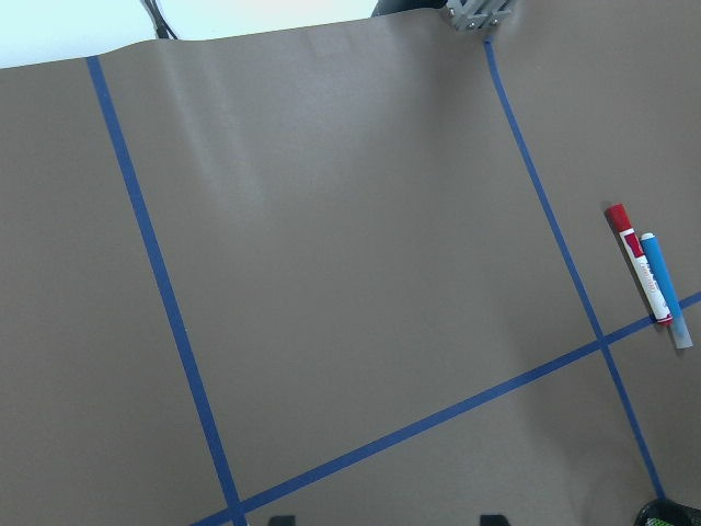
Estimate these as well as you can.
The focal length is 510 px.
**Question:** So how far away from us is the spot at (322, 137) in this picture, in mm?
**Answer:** It's roughly 490 mm from the lens.

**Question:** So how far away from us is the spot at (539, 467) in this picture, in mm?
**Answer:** It's roughly 491 mm from the lens.

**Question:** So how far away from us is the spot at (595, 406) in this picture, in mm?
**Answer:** It's roughly 524 mm from the lens.

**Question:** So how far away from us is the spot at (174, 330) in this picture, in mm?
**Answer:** It's roughly 417 mm from the lens.

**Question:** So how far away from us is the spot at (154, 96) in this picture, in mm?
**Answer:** It's roughly 450 mm from the lens.

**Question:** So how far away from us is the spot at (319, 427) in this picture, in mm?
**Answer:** It's roughly 437 mm from the lens.

